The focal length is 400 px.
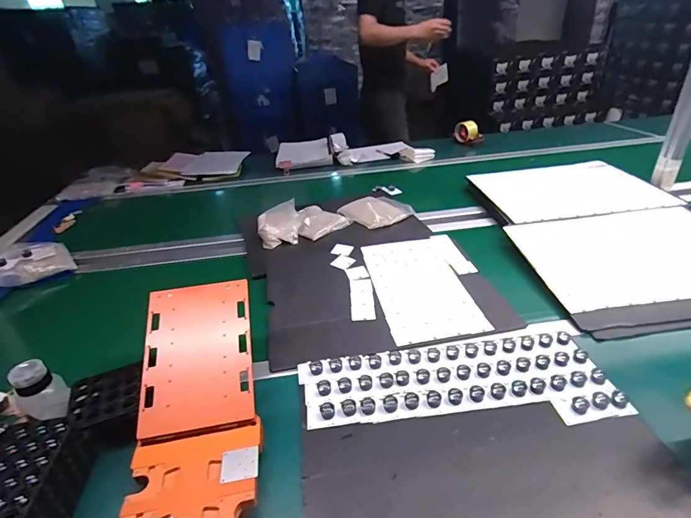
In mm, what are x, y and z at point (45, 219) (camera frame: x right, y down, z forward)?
(-1005, -132, 1336)

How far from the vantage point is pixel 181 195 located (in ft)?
5.023

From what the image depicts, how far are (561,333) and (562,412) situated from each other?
166 mm

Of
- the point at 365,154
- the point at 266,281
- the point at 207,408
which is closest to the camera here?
the point at 207,408

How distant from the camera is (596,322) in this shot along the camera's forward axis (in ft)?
2.433

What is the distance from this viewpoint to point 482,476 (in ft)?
1.711

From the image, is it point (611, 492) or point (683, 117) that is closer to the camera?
point (611, 492)

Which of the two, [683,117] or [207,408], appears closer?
[207,408]

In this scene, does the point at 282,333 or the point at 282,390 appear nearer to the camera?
the point at 282,390

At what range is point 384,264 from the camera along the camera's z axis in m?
0.965

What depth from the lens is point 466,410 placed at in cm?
60.6

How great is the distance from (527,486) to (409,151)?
131.3 cm

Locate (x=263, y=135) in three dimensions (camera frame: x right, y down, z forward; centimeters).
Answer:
(-55.0, -82.4, 267.0)

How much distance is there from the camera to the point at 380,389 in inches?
25.22

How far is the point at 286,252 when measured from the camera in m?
1.054

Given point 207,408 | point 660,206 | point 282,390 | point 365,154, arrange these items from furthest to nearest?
point 365,154, point 660,206, point 282,390, point 207,408

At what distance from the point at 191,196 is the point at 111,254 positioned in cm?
50.3

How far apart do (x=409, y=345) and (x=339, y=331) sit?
0.445 feet

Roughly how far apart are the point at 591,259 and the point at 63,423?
1012mm

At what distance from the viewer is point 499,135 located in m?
1.783

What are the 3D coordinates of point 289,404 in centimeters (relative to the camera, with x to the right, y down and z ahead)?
(-9.0, 23.3, 63.8)

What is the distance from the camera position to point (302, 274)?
3.091ft

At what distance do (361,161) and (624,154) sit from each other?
0.990 meters
